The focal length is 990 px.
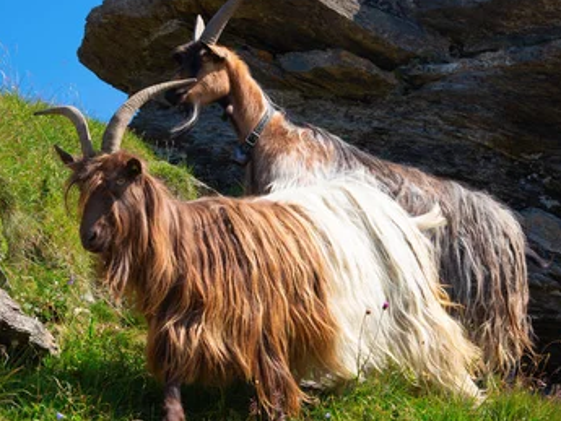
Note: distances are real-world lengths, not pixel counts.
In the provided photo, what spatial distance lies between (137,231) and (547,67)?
4.98 metres

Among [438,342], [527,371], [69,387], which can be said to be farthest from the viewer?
[527,371]

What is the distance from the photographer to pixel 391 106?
9626mm

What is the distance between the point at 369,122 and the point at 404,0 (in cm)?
122

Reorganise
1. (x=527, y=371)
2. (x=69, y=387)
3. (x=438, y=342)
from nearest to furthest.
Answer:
(x=69, y=387) < (x=438, y=342) < (x=527, y=371)

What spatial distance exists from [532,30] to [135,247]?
17.1 ft

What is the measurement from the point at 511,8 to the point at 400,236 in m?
3.48

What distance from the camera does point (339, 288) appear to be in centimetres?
580

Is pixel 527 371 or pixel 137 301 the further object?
pixel 527 371

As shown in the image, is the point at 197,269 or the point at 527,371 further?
the point at 527,371

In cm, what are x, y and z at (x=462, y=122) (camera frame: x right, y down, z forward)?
(172, -83, 945)

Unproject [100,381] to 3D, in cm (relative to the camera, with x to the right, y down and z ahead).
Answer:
(-102, 96, 560)

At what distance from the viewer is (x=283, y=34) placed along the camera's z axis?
9.71 metres

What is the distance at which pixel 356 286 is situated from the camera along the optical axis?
5.92 m

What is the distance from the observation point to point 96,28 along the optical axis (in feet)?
34.5

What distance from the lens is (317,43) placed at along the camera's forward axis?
9667mm

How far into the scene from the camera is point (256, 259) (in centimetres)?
550

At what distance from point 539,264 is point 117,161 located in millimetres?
4153

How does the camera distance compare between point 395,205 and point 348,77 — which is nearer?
point 395,205

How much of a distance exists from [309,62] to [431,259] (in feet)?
10.6

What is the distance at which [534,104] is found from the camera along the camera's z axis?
9162 mm

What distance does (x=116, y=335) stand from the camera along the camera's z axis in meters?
6.44

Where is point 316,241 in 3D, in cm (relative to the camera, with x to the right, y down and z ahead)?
(21, 18, 586)
